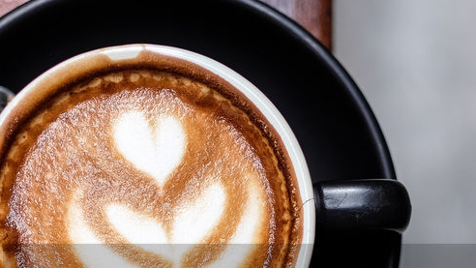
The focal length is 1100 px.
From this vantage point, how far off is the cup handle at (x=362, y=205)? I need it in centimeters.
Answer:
29.6 cm
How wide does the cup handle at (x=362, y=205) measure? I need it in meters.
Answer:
0.013 m
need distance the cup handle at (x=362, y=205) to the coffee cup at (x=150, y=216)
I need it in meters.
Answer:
0.062 m
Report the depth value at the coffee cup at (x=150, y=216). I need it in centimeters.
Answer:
32.0 cm
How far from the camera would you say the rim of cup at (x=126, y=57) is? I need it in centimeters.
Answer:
31.1 cm
